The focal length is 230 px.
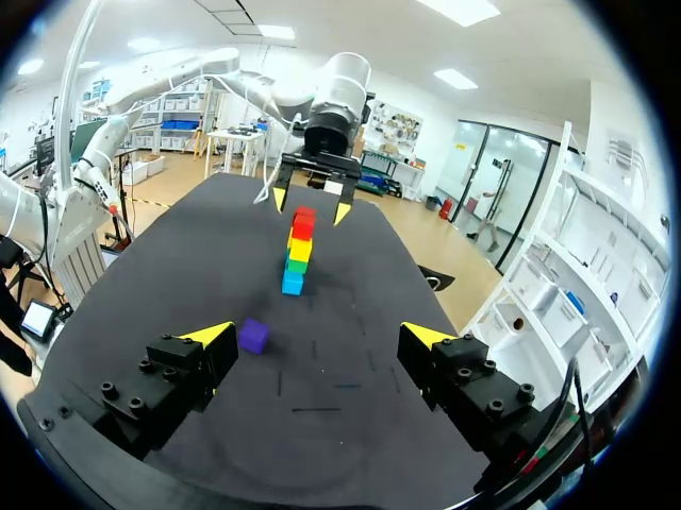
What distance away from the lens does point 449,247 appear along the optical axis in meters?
3.034

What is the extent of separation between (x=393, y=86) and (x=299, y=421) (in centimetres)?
510.2

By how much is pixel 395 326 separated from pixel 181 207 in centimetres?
58.0

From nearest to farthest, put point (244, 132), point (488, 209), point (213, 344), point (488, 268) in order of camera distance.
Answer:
1. point (213, 344)
2. point (244, 132)
3. point (488, 268)
4. point (488, 209)

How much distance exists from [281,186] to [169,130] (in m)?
5.217

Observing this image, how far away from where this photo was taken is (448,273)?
231.9 centimetres

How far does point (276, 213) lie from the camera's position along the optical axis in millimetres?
614

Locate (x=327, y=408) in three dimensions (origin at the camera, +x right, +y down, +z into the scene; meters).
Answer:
(0.001, 0.187, 0.213)

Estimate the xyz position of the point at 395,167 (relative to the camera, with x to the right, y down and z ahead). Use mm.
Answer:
(1454, -1708, 4395)

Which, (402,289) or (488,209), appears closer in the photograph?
(402,289)

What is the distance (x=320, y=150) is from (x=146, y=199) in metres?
2.827

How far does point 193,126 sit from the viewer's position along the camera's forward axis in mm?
3634

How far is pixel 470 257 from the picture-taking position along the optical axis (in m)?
2.942

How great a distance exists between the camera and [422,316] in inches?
15.46

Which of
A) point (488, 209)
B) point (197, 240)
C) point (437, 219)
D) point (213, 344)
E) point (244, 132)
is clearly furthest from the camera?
point (437, 219)

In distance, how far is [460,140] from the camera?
3992 mm

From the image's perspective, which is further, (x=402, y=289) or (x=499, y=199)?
(x=499, y=199)

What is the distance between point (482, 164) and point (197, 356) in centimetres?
488.6

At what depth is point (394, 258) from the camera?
0.557 metres

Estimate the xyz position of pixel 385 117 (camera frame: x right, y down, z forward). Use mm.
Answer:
(1220, -2696, 3966)

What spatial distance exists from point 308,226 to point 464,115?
18.238 ft

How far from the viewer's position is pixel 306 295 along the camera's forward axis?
1.213 feet

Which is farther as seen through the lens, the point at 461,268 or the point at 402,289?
the point at 461,268
